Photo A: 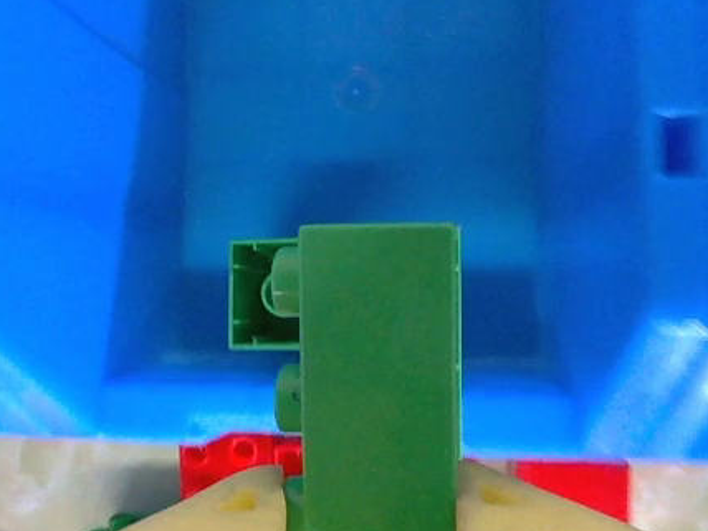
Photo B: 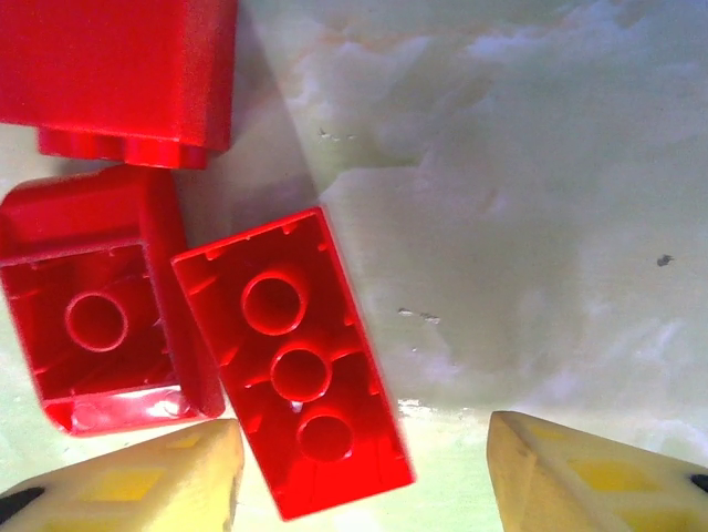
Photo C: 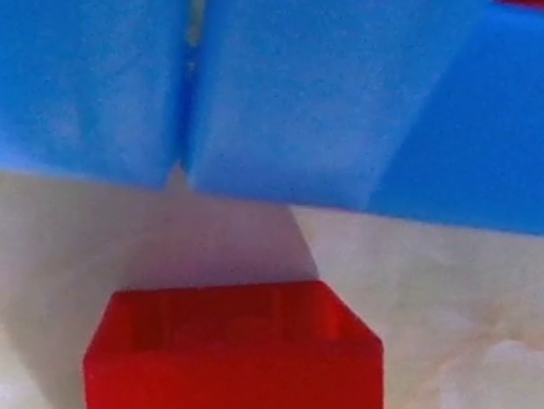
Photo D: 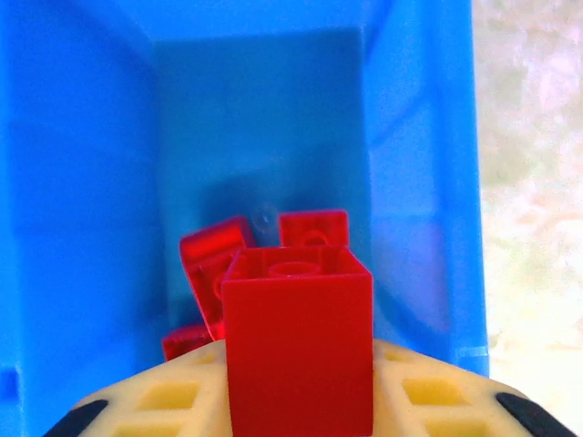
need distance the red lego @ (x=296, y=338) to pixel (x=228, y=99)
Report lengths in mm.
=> 176 millimeters
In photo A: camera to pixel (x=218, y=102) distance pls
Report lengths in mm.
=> 235 millimeters
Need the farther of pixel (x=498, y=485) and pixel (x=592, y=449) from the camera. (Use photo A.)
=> Pixel (x=592, y=449)
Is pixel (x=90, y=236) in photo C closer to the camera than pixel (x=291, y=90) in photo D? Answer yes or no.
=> Yes
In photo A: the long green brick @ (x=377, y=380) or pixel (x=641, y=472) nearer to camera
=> The long green brick @ (x=377, y=380)
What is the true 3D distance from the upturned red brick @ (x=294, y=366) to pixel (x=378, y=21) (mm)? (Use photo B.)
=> 80 millimeters
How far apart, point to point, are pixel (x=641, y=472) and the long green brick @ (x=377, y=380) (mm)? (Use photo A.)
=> 162 millimeters
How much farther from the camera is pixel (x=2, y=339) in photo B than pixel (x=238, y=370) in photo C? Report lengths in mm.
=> 40 millimeters
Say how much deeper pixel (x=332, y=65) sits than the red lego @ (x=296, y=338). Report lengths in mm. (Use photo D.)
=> 140 millimeters
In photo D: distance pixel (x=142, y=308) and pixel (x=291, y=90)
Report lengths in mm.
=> 148 millimeters
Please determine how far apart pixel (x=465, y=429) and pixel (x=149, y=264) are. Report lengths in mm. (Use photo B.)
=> 90 millimeters
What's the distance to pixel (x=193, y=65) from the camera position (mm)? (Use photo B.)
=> 73 millimeters
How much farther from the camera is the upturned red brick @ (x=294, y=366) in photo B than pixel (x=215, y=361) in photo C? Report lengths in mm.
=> 22 millimeters
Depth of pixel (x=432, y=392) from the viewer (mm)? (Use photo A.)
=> 90 millimeters
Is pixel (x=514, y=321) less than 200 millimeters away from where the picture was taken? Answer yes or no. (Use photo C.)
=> Yes
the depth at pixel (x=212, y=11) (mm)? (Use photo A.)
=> 237 millimeters
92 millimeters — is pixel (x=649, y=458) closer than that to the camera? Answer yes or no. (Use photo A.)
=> No
